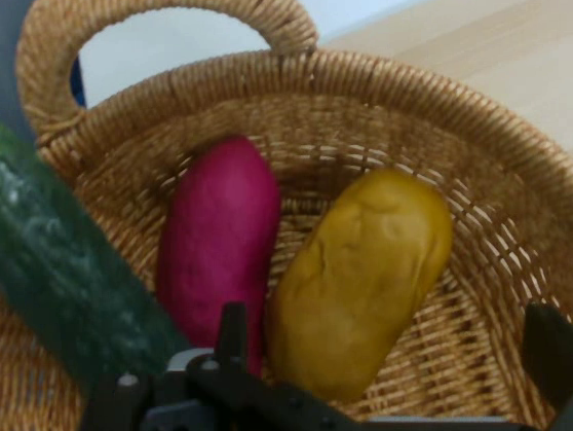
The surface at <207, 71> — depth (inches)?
8.8 inches.
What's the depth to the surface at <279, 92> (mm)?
233 millimetres.
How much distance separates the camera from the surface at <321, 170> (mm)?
270 millimetres.
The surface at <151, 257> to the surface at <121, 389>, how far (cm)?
17.3 centimetres.
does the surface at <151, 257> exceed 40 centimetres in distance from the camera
Nope.
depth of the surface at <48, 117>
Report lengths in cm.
22.5 centimetres.
